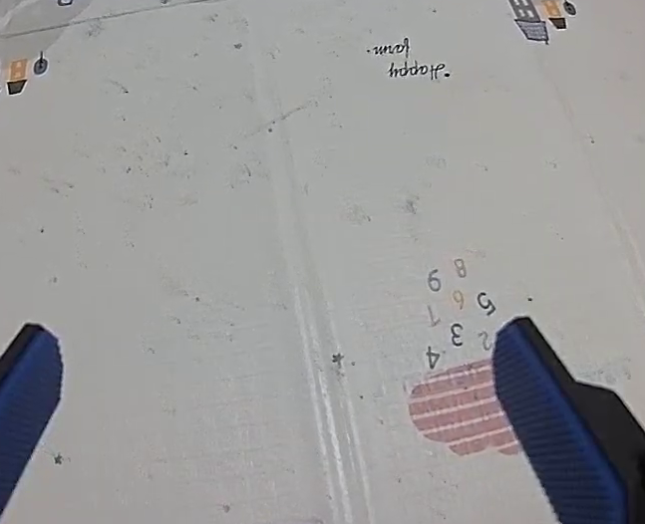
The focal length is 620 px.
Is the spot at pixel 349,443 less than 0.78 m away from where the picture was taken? Yep.
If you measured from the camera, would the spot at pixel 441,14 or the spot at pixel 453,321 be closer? That's the spot at pixel 453,321.
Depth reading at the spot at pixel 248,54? That's 0.785 m.
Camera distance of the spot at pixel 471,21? 0.836 m, roughly.
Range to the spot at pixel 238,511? The depth is 0.558 m.
